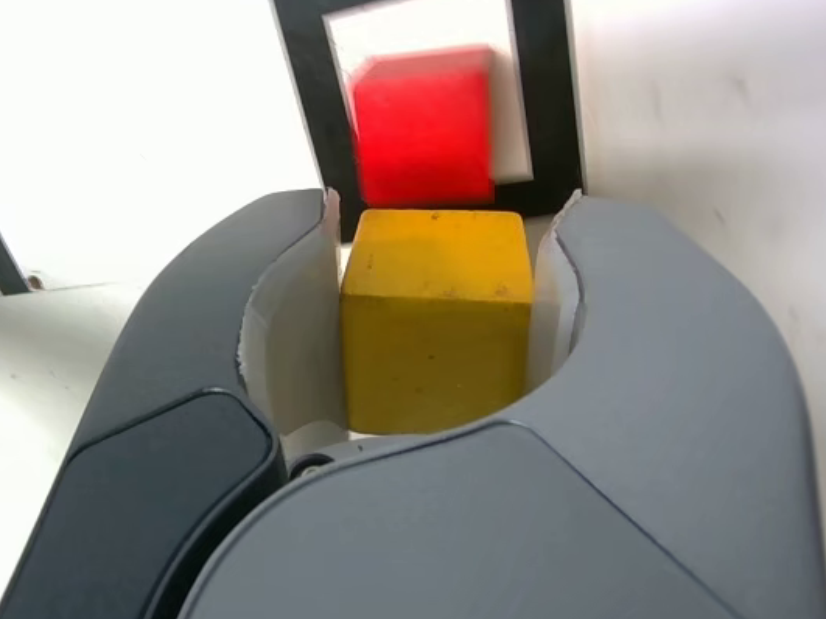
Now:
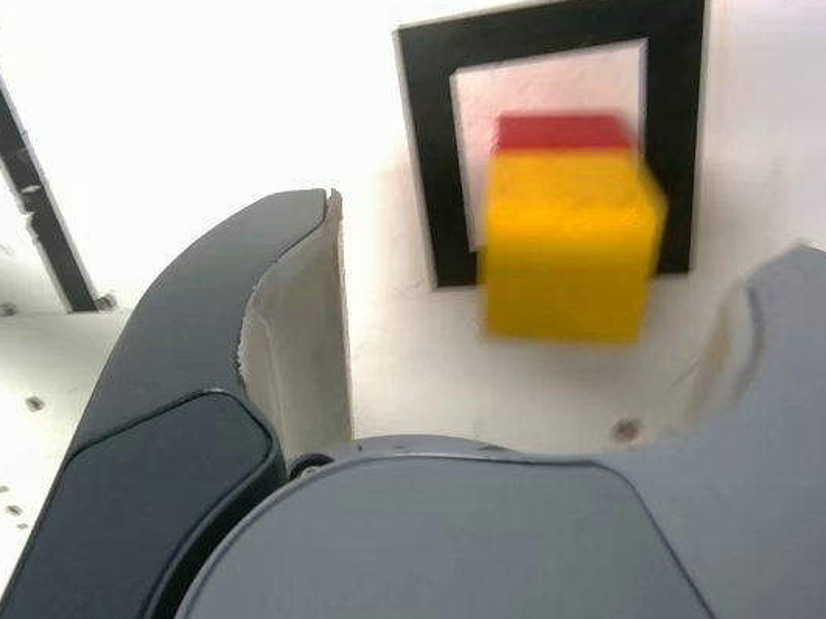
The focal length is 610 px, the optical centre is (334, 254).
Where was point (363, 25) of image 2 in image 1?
out of view
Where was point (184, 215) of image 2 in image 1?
[94, 185]
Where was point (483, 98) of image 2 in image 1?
[357, 42]
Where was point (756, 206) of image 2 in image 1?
[636, 131]
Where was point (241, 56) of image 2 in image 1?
[127, 19]
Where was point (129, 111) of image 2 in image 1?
[31, 83]
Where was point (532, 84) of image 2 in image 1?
[402, 23]
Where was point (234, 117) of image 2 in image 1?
[127, 81]
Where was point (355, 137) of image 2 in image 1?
[243, 92]
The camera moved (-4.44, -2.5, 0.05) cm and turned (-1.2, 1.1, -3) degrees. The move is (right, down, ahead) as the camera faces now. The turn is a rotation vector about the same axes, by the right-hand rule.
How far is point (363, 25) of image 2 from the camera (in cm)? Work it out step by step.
In image 1: out of view, so can't triangulate
Depth: about 21.4 cm
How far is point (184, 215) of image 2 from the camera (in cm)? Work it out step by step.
In image 1: (94, 185)
Lens distortion: small
With the camera's turn undone = (94, 185) rotated by (1.2, -1.1, 3) degrees = (84, 159)
Disparity in x = 84 - 184 = -100 px
Pixels from centre = 84 - 334 = -250 px
Depth = (focal length * move right - pixels from centre * move ahead) / disparity = (610 * (-4.44) - (-250) * 0.05) / (-100) = (-2708.4 - (-12.5)) / (-100) = -2695.9 / (-100) = 27.0 cm
